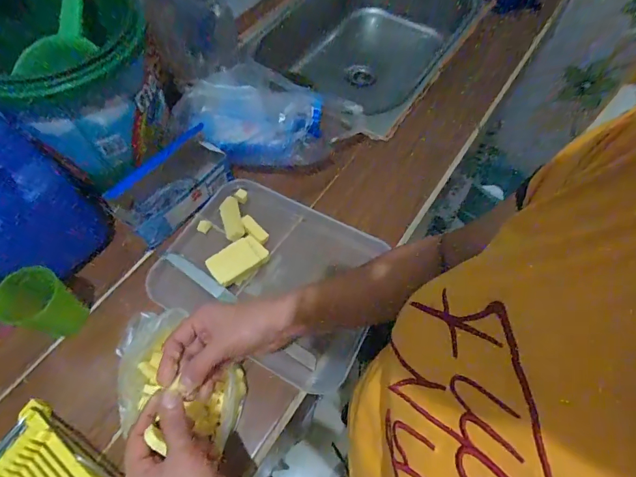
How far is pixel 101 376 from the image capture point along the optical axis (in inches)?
18.77

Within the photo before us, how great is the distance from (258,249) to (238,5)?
68.1 cm

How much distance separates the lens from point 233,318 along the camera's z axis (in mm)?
388

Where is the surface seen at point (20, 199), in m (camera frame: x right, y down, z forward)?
(-0.386, -0.050, 0.494)

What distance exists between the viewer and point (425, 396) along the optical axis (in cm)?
27.1

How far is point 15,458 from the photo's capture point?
425mm

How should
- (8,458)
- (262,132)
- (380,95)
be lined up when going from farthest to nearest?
(380,95)
(262,132)
(8,458)

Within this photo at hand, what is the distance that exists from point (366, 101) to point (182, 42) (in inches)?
26.17

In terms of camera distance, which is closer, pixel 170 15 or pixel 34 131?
pixel 34 131

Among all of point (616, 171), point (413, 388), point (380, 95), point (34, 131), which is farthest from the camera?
point (380, 95)

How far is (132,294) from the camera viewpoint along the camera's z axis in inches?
20.44

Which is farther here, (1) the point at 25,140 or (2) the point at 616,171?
(1) the point at 25,140

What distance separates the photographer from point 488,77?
709mm

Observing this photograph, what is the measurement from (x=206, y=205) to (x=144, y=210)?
0.09 metres

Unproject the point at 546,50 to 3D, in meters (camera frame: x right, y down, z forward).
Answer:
(0.380, -0.313, 0.633)

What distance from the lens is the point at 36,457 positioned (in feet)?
1.39

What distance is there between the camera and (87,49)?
1.634ft

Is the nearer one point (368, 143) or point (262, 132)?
point (262, 132)

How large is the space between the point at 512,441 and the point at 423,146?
0.58 m

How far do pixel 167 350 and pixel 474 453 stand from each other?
282mm

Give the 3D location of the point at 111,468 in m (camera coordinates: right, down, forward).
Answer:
(-0.239, 0.266, 0.440)

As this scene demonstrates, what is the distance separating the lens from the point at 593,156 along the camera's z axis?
24.8 cm

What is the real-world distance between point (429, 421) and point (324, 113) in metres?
0.57
